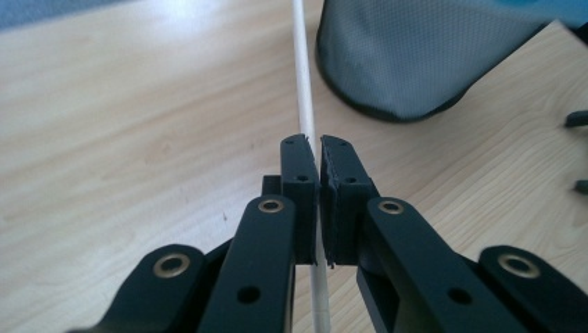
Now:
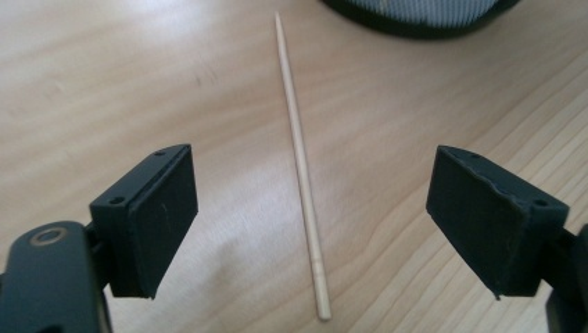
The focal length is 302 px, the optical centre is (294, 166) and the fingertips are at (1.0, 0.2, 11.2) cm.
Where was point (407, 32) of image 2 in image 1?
[382, 117]
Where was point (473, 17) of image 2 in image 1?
[423, 112]
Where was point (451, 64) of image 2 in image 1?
[407, 141]
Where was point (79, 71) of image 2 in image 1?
[181, 135]
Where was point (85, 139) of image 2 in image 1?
[189, 180]
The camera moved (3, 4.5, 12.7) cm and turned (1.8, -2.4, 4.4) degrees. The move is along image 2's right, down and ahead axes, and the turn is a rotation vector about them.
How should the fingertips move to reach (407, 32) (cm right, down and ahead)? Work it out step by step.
Match in image 1: (382, 117)
Lens distortion: small
Corrected for the turn = (382, 117) rotated by (-1.8, 2.4, -4.4) degrees = (392, 119)
Shift in y = 119 - 32 = 87 px
Pixels from centre = 119 - 166 = -47 px
Depth = (focal length * move down - pixels from centre * move ahead) / shift = (302 * 4.5 - (-47) * 12.7) / 87 = (1359 - (-596.9)) / 87 = 1955.9 / 87 = 22.5 cm
Right of the camera = (x - centre x) * depth / focal length = (407 - 294) * 22.5 / 302 = 8.4 cm
Down from the camera = (y - centre y) * depth / focal length = (32 - 166) * 22.5 / 302 = -10.0 cm
From the fingertips = (right, down, depth) - fingertips = (8.4, -10.0, 22.5) - (1.0, 0.2, 11.2) = (7.4, -10.2, 11.3) cm
Between the fingers? no
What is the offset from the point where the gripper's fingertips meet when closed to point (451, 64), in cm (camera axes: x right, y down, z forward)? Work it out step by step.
Match in image 1: (407, 141)
Lens distortion: small
Corrected for the turn = (407, 141) rotated by (-1.8, 2.4, -4.4) degrees = (419, 141)
Shift in y = 141 - 64 = 77 px
Pixels from centre = 141 - 166 = -25 px
Depth = (focal length * move down - pixels from centre * move ahead) / shift = (302 * 4.5 - (-25) * 12.7) / 77 = (1359 - (-317.5)) / 77 = 1676.5 / 77 = 21.8 cm
Right of the camera ≈ 11.5 cm
Down from the camera ≈ -7.5 cm
From the fingertips = (right, down, depth) - fingertips = (11.5, -7.5, 21.8) - (1.0, 0.2, 11.2) = (10.5, -7.7, 10.6) cm
Between the fingers? no
